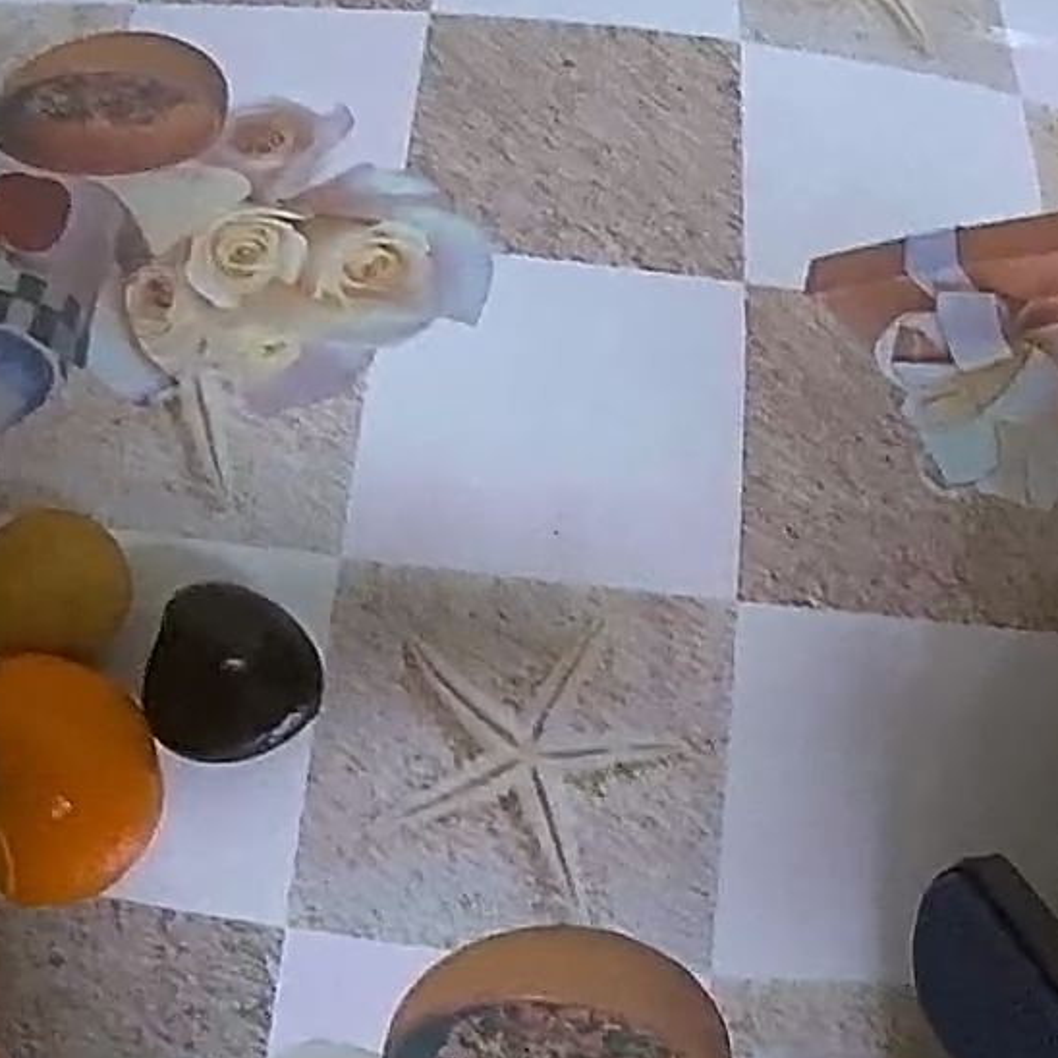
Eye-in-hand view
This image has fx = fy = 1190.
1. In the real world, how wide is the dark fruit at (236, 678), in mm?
26 mm
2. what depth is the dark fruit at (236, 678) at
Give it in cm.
17.0 cm
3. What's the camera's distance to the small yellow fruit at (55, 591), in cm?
17.8 cm
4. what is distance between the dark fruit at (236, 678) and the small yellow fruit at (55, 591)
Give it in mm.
33 mm
